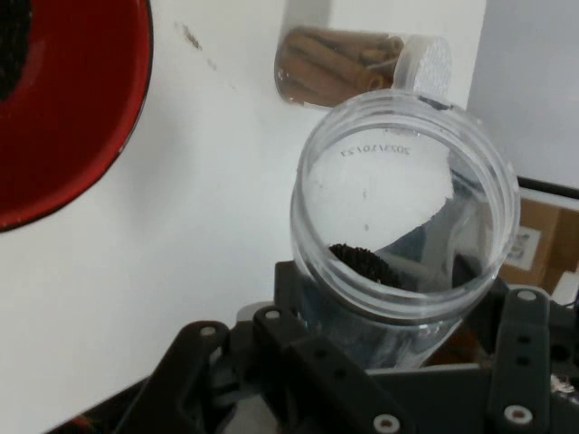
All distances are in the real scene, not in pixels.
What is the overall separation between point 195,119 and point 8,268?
0.150 m

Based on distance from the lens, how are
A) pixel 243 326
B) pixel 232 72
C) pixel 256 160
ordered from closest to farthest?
pixel 243 326
pixel 232 72
pixel 256 160

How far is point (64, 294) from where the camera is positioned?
324mm

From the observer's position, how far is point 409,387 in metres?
0.112

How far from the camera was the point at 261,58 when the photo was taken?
16.27 inches

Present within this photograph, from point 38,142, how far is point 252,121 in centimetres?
19.6

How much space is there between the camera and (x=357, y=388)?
101mm

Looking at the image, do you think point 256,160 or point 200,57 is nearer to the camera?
point 200,57

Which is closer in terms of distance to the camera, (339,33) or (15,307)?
(15,307)

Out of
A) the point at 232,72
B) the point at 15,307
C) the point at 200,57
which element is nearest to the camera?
the point at 15,307

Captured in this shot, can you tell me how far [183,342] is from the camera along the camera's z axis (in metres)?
0.134

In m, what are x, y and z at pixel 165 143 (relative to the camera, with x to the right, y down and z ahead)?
(-0.081, -0.048, 0.357)

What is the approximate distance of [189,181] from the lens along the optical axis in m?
0.383

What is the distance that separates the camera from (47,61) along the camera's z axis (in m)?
0.260

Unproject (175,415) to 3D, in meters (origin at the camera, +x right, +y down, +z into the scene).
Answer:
(-0.022, 0.038, 0.105)

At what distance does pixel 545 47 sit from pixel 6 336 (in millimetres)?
1019

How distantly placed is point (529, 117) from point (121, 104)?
0.997 metres

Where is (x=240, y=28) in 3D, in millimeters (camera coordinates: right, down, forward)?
(-35, -133, 386)

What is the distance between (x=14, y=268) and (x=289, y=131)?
24.8 centimetres

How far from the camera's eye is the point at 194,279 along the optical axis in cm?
41.6

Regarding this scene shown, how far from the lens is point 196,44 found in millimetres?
357

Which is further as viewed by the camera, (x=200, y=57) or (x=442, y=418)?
(x=200, y=57)

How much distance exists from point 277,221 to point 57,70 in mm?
259
